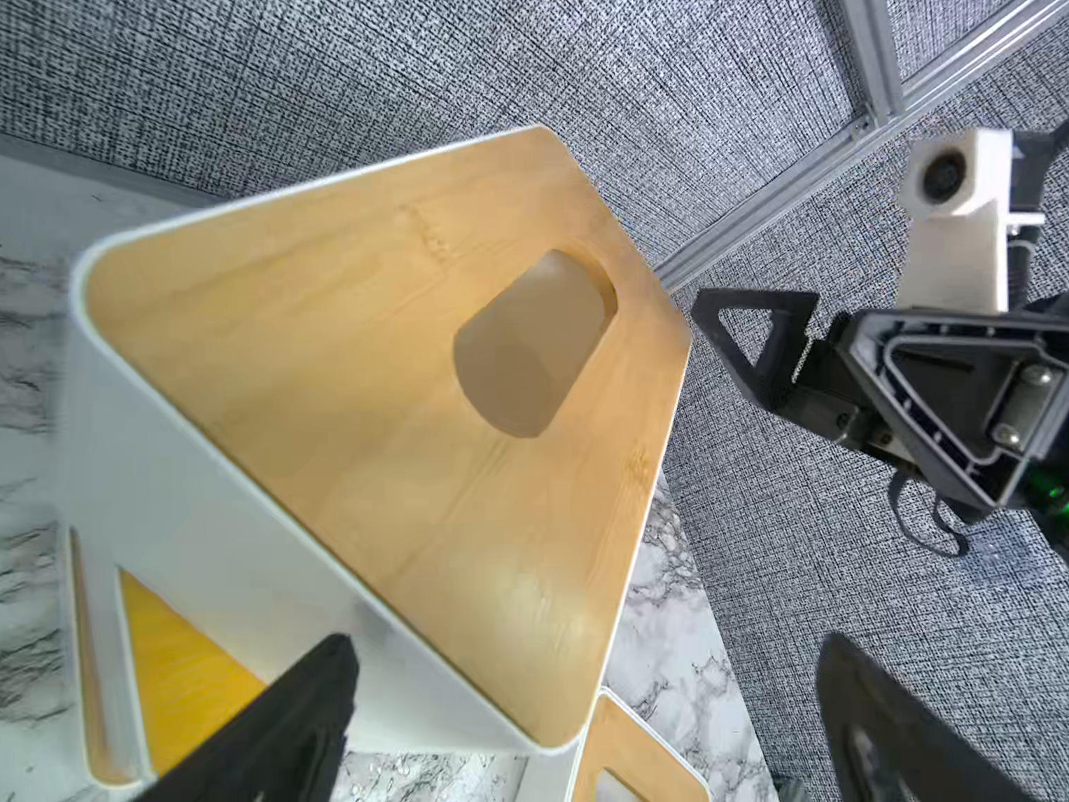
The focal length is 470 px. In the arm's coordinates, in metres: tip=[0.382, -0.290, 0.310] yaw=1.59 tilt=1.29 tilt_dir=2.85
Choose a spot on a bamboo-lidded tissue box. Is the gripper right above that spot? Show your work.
Bamboo-lidded tissue box: at (377, 359)
Where the gripper would land: (534, 666)
Error right in the image: about -0.051 m
Error up in the image: about 0.050 m
Image right, in the arm's axes = (cos(yaw), sin(yaw)) = (cos(1.59), sin(1.59)) = (-0.019, 1.000)
Image up, in the arm's axes = (-sin(yaw), cos(yaw)) = (-1.000, -0.019)
Move = error right * image right + error up * image up = -0.051 * (-0.019, 1.000) + 0.050 * (-1.000, -0.019) = (-0.049, -0.052) m
Goal = tip + move = (0.382, -0.290) + (-0.049, -0.052) = (0.333, -0.342) m
Distance to move = sqrt((-0.049)^2 + (-0.052)^2) = 0.071 m
Lined up (within 0.02 m)? 0.071 >= 0.02, so no
